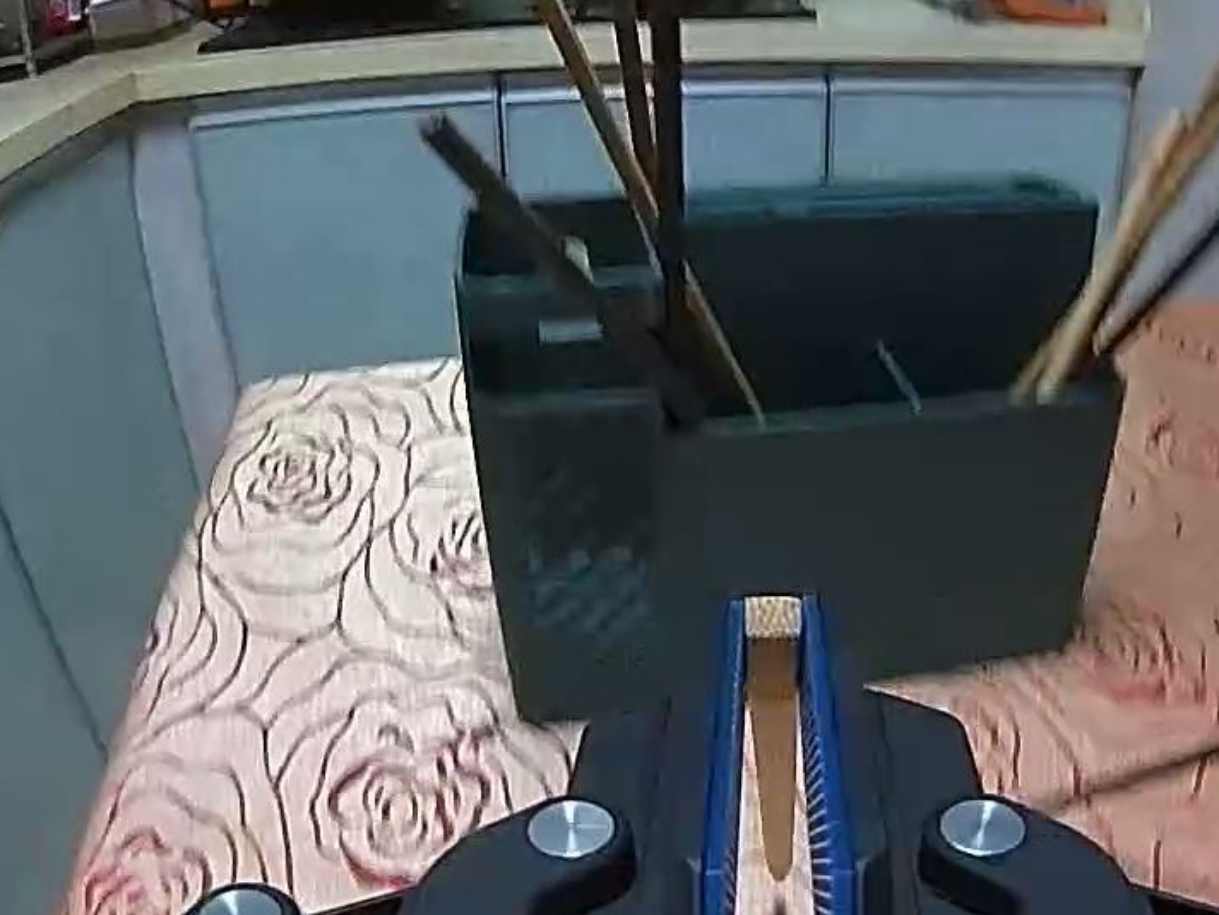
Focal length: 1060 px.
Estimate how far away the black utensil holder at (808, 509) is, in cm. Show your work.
True size ≈ 20.6 cm
Edges: (476, 470), (1120, 386)
Size in the image = √((1120 − 476)² + (470 − 386)²) = 649 px
Depth = focal length × true size / size in the image = 1060 × 20.6 / 649 = 33.6 cm
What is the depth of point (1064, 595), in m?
0.37
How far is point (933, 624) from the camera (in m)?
0.36
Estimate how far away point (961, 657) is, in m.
0.37
